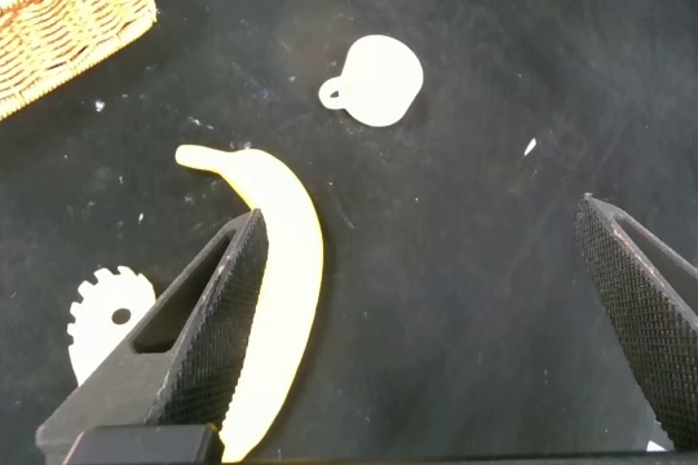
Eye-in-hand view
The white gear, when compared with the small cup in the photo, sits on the left.
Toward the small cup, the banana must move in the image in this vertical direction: up.
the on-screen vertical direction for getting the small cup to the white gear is down
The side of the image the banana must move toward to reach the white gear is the left.
